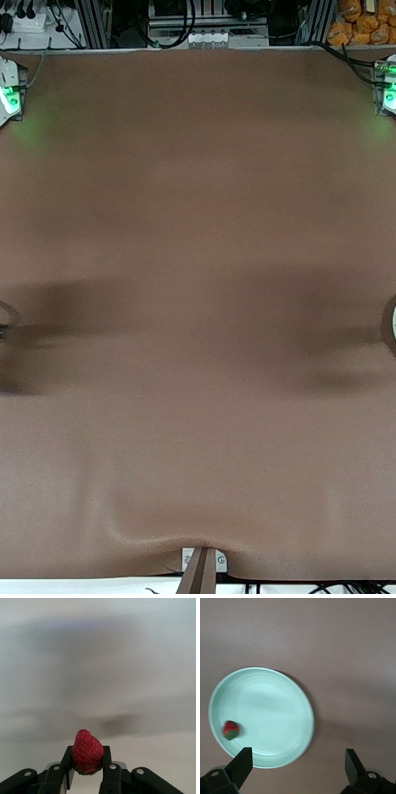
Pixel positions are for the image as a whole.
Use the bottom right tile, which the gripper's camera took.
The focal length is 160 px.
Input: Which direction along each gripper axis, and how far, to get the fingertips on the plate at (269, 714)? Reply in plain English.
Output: Reaching the plate at (269, 714) means the fingers travel 0.069 meters to the left, 0.016 meters up and 0.151 meters forward.
